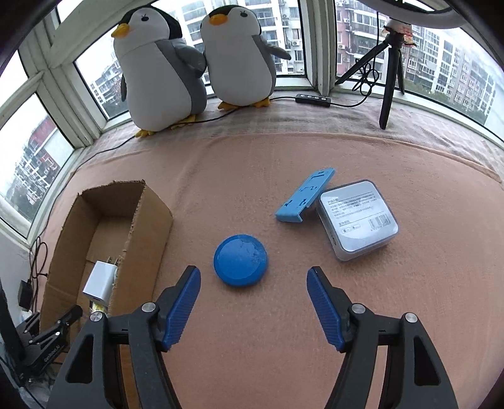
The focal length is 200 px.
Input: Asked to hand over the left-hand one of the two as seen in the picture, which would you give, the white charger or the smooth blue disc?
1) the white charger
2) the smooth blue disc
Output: 1)
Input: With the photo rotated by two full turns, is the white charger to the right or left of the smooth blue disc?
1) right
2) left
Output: 2)
